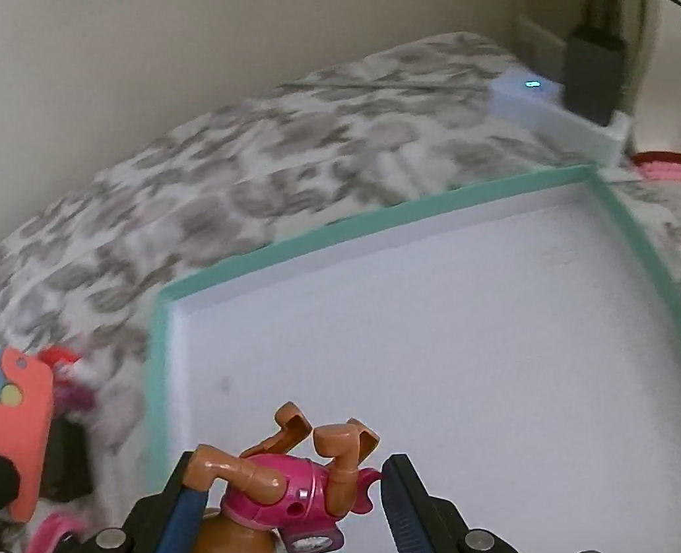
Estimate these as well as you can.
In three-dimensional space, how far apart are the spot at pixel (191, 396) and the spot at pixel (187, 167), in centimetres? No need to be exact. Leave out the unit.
24
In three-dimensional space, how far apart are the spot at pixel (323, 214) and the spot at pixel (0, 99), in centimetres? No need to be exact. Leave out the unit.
46
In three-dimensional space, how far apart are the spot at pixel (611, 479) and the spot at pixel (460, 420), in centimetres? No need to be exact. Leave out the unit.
9
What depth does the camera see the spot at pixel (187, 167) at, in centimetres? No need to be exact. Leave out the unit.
38
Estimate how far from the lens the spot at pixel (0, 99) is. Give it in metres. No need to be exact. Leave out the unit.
0.35
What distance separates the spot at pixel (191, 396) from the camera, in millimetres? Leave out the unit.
224
